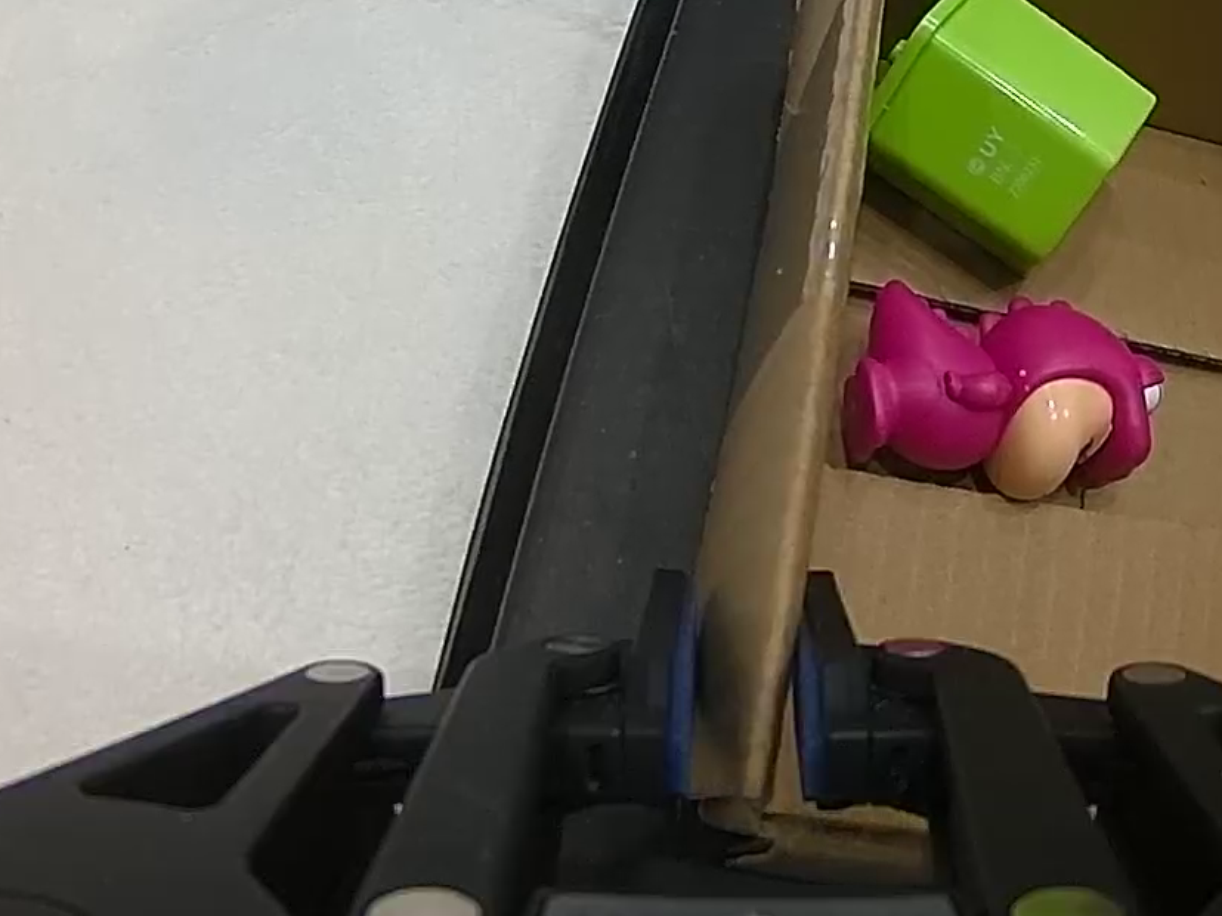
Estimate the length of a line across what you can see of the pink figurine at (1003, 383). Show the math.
True span ≈ 3.6 cm
Endpoints: (988, 474), (1017, 299)
Span in the image = √((1017 - 988)² + (474 - 299)²) = 177 px
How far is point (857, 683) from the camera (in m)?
0.103
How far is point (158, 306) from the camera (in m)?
0.220
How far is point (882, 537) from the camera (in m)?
0.208
